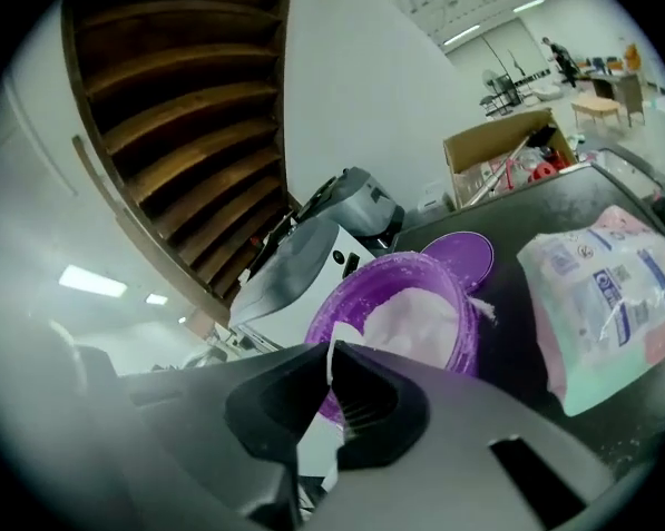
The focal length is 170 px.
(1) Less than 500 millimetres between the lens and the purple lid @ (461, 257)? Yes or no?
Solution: yes
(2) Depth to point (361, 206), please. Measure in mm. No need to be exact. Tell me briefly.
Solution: Estimated at 936 millimetres.
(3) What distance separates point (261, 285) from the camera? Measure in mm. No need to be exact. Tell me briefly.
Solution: Maybe 476 millimetres.
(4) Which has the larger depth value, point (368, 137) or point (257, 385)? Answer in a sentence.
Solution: The more distant is point (368, 137).
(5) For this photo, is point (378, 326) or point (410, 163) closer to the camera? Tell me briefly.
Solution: Looks like point (378, 326).
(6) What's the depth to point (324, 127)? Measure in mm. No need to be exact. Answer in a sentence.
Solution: I'd say 1072 millimetres.
